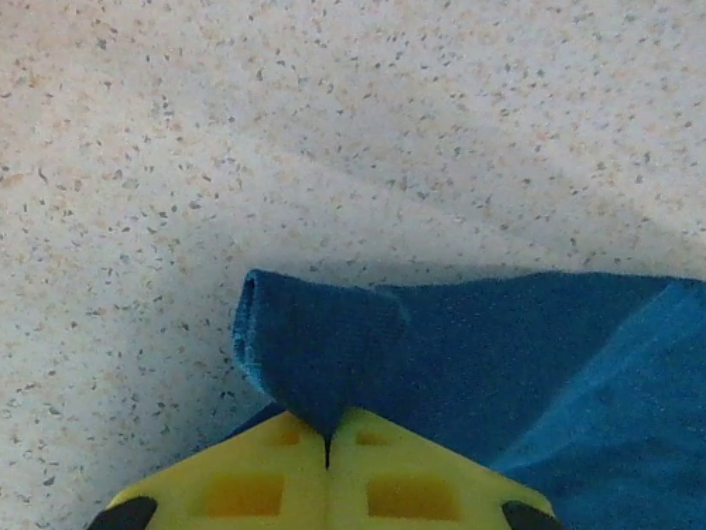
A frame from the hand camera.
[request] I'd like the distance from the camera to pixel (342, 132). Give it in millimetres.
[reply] 225
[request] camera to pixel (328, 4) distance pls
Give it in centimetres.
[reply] 22.1
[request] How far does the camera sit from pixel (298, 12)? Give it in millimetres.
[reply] 217
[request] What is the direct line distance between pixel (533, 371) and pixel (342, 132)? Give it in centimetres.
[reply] 12.9
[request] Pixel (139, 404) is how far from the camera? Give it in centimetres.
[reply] 20.6
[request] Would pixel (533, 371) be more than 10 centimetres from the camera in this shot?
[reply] Yes.
